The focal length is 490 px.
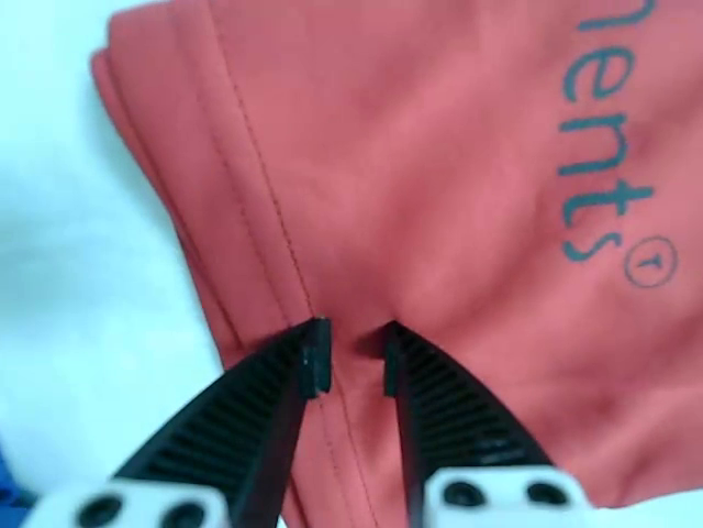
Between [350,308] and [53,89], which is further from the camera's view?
[350,308]

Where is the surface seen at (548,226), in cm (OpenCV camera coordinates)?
(5.1, -1.0, 13.0)

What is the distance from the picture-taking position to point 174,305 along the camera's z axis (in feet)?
0.37

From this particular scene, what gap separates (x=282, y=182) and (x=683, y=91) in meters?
0.10

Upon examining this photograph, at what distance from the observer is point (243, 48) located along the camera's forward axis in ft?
0.34

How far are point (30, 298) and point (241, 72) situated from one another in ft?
0.23

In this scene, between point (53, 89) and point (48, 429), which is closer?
point (53, 89)

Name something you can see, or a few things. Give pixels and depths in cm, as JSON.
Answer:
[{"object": "red shirt", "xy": [439, 165], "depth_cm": 12.0}]

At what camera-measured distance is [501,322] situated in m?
0.14

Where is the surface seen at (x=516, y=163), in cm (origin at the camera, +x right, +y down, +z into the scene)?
(4.1, -2.5, 12.3)

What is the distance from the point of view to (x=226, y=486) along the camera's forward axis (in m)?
0.08

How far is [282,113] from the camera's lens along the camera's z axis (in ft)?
0.36

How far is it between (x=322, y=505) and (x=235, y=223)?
0.301 ft

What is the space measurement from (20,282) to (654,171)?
5.97 inches

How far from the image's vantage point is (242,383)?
0.10 metres

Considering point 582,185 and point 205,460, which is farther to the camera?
point 582,185

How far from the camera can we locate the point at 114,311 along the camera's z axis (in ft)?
0.37

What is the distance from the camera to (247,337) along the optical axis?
4.95 inches
